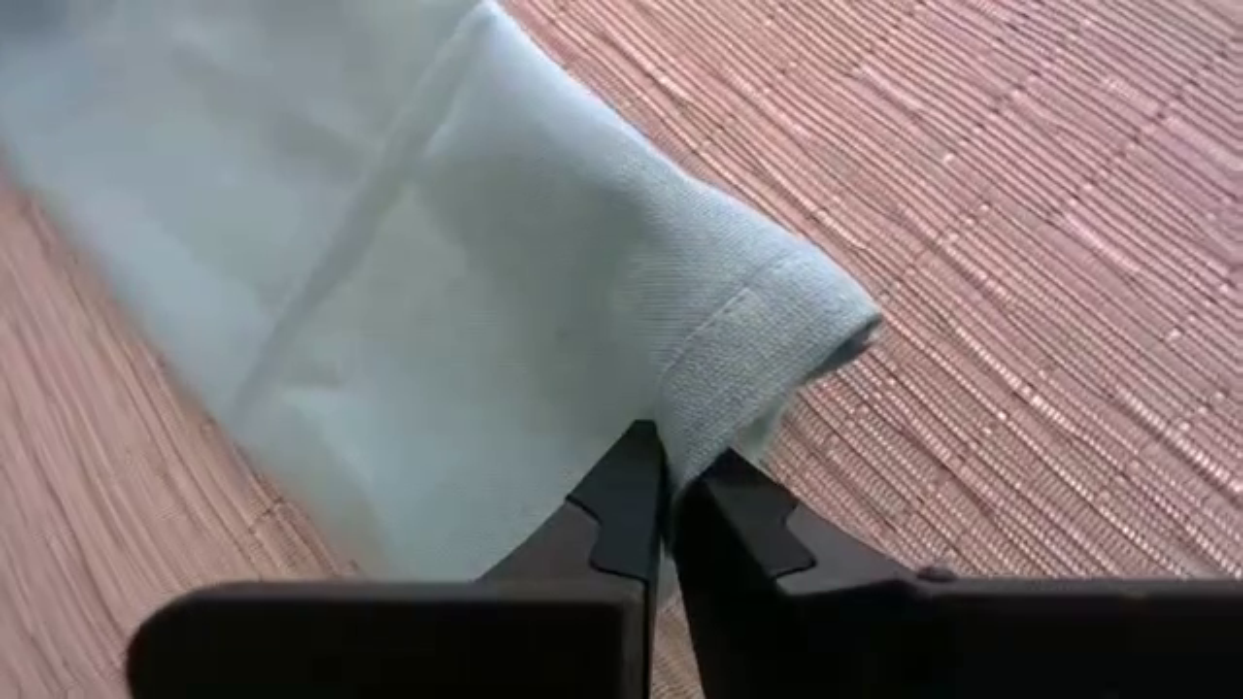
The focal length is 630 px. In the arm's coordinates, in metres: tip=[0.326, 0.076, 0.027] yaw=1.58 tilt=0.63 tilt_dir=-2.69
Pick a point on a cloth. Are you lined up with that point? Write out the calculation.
Cloth: pixel (437, 282)
Where the gripper would land if it went straight down: (715, 464)
Offset right in the image ≈ -0.072 m
Offset up in the image ≈ 0.048 m
Image right, in the arm's axes = (cos(yaw), sin(yaw)) = (cos(1.58), sin(1.58)) = (-0.009, 1.000)
Image up, in the arm's axes = (-sin(yaw), cos(yaw)) = (-1.000, -0.009)
Move = offset right × image right + offset up × image up = -0.072 × (-0.009, 1.000) + 0.048 × (-1.000, -0.009) = (-0.047, -0.072) m
New position = tip + move = (0.326, 0.076) + (-0.047, -0.072) = (0.279, 0.004) m
Distance to move = √((-0.047)² + (-0.072)²) = 0.086 m
Lined up (within 0.02 m)? 0.086 ≥ 0.02, so no
